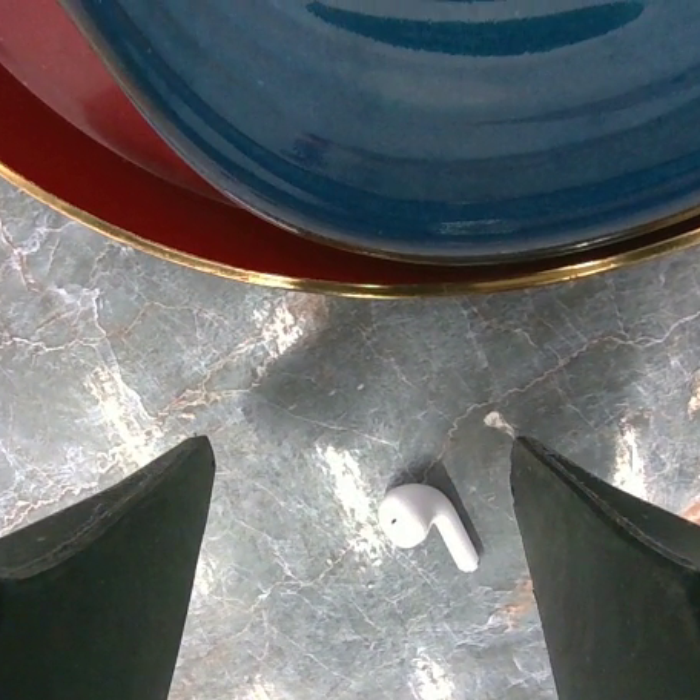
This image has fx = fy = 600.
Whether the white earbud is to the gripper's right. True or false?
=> true
